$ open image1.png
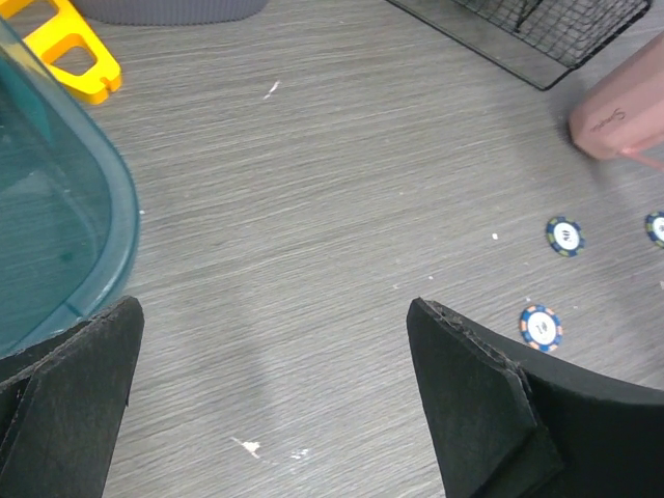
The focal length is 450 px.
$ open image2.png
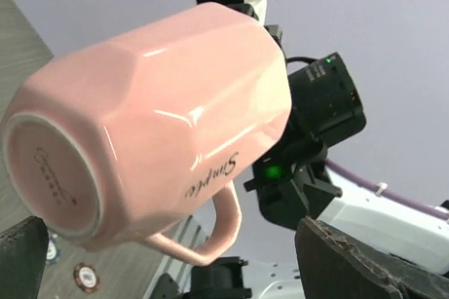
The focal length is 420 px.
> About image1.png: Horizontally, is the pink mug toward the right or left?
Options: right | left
right
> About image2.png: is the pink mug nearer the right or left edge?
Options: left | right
left
